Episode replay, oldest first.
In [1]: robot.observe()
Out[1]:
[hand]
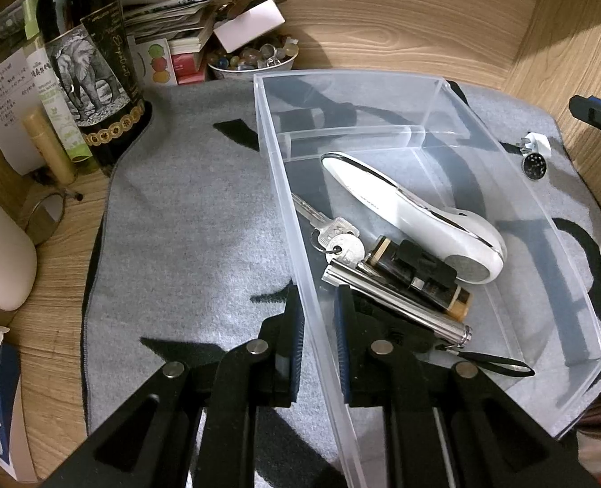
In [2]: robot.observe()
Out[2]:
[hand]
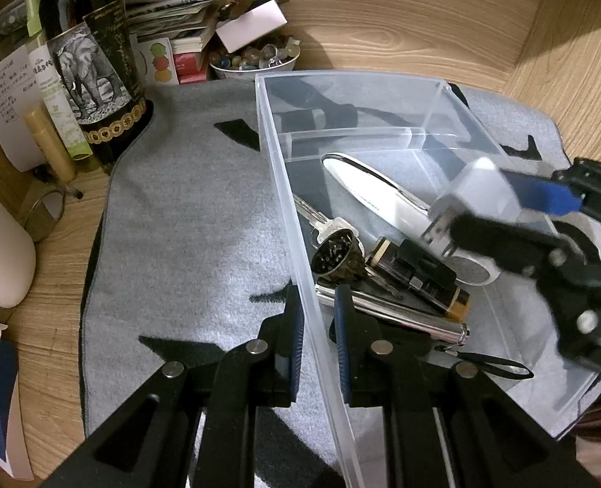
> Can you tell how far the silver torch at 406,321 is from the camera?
Approximately 14.5 centimeters.
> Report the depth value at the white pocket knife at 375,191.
17.5 centimeters or so.
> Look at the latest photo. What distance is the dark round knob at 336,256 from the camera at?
Roughly 17.3 centimeters.
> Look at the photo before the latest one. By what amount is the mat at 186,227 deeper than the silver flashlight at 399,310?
It's 4.0 centimeters farther away.
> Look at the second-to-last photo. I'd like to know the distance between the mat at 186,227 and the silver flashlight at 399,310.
Around 15.6 centimeters.
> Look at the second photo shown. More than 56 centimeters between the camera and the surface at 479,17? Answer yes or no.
no
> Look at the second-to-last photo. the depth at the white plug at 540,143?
The camera is 22.7 centimeters from the white plug at 540,143.
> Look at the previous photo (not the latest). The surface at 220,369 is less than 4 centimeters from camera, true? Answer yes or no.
no
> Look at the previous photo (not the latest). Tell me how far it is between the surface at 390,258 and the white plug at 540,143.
It's about 27.9 centimeters.
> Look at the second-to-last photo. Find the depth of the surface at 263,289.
17.0 centimeters.
